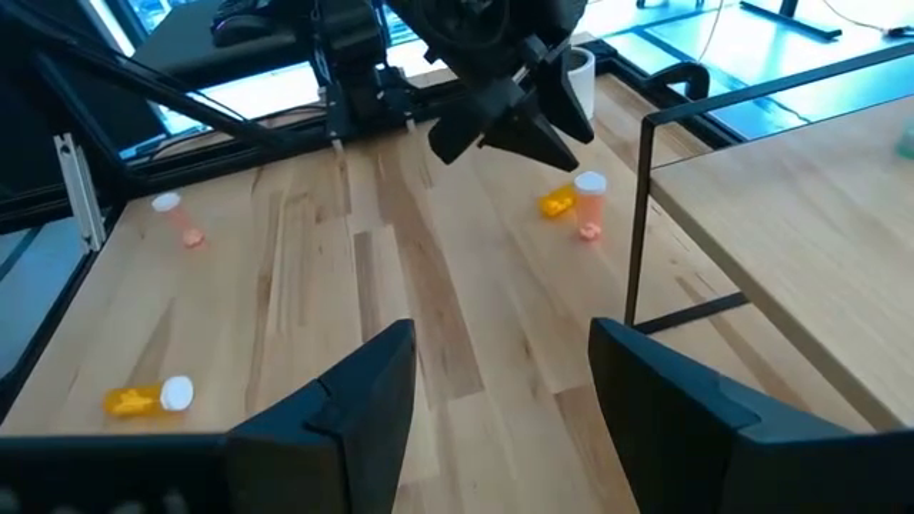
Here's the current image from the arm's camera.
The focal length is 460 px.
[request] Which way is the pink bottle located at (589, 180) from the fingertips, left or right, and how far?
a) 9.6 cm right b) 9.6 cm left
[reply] a)
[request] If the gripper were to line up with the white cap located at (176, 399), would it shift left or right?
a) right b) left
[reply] b)
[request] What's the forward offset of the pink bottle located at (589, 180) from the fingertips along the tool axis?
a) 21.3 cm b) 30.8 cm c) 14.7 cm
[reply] b)
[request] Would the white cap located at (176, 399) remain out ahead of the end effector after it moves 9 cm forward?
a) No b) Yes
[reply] b)
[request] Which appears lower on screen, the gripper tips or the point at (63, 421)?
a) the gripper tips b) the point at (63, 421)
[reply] b)
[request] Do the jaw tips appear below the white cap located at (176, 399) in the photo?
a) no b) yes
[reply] a)
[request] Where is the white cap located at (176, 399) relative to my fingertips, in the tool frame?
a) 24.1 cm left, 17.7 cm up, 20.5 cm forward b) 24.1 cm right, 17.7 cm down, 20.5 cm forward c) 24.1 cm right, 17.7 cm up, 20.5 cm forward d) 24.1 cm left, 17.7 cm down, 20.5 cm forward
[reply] d)
